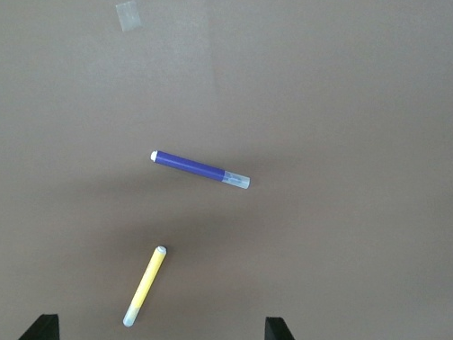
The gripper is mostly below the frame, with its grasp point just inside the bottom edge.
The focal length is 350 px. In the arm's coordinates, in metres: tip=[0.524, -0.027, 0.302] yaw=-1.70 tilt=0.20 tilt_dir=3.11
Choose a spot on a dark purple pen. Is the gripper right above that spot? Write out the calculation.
Dark purple pen: pixel (200, 170)
Spot straight below the gripper: (172, 174)
Offset right in the picture ≈ 0.038 m
Offset up in the picture ≈ 0.006 m
Picture right, in the arm's axes = (cos(yaw), sin(yaw)) = (cos(-1.70), sin(-1.70)) = (-0.129, -0.992)
Picture up, in the arm's axes = (-sin(yaw), cos(yaw)) = (0.992, -0.129)
Move = offset right * picture right + offset up * picture up = 0.038 * (-0.129, -0.992) + 0.006 * (0.992, -0.129) = (0.001, -0.038) m
Target = tip + move = (0.524, -0.027) + (0.001, -0.038) = (0.525, -0.065) m
Distance to move = sqrt(0.001^2 + (-0.038)^2) = 0.038 m
Lined up (within 0.02 m)? 0.038 >= 0.02, so no
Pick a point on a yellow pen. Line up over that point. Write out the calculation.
Yellow pen: pixel (145, 286)
Spot straight below the gripper: (172, 174)
Offset right in the picture ≈ -0.043 m
Offset up in the picture ≈ -0.159 m
Picture right, in the arm's axes = (cos(yaw), sin(yaw)) = (cos(-1.70), sin(-1.70)) = (-0.129, -0.992)
Picture up, in the arm's axes = (-sin(yaw), cos(yaw)) = (0.992, -0.129)
Move = offset right * picture right + offset up * picture up = -0.043 * (-0.129, -0.992) + (-0.159) * (0.992, -0.129) = (-0.152, 0.063) m
Target = tip + move = (0.524, -0.027) + (-0.152, 0.063) = (0.372, 0.036) m
Distance to move = sqrt((-0.152)^2 + 0.063^2) = 0.165 m
Lined up already (within 0.02 m)? 0.165 >= 0.02, so no
